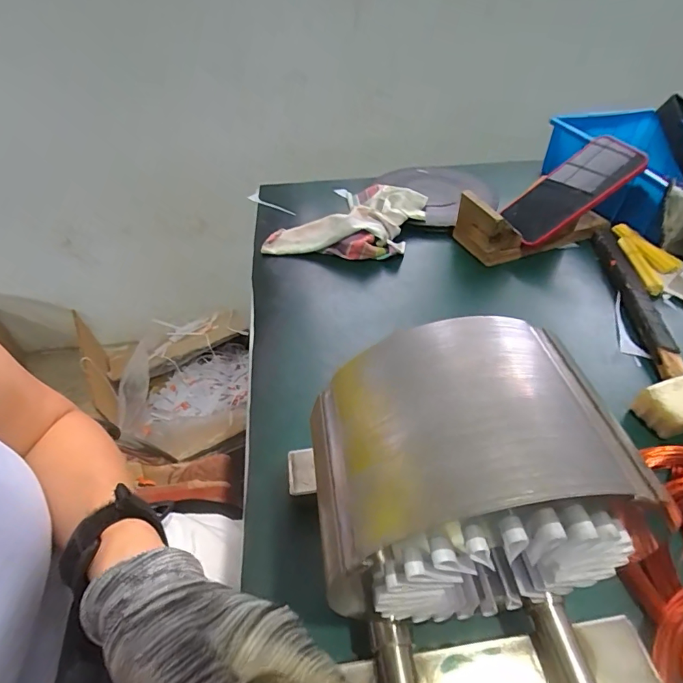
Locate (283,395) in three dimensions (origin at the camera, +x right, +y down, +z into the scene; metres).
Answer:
(-0.057, 0.053, 0.411)

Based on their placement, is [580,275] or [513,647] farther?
[580,275]

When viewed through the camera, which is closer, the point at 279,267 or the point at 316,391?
the point at 316,391

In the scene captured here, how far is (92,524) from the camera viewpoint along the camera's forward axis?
0.768 ft

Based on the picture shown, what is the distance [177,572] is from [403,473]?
115 millimetres

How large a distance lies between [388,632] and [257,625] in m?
0.10

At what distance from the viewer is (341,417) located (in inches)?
8.18

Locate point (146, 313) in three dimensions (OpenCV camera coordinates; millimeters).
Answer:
(-626, -91, 1358)

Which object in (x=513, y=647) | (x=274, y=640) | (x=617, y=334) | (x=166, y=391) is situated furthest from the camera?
(x=166, y=391)

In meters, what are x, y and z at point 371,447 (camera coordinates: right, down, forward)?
(0.014, 0.050, 0.199)

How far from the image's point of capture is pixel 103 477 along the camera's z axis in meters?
0.28

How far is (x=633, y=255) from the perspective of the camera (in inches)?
21.16

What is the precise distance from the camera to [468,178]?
714 mm

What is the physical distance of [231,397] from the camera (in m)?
1.01

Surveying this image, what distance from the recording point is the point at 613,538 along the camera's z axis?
16.1 centimetres

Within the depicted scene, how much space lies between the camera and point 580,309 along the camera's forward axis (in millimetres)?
490

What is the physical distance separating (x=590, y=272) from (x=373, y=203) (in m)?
0.29

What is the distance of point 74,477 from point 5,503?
5.9 centimetres

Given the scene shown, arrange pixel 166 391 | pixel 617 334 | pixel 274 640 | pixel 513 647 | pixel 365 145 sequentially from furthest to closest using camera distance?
pixel 365 145 > pixel 166 391 > pixel 617 334 > pixel 513 647 > pixel 274 640

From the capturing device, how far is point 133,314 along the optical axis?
4.493 ft

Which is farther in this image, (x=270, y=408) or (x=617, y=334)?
(x=617, y=334)

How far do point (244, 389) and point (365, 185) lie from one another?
568mm

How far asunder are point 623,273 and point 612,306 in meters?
0.06
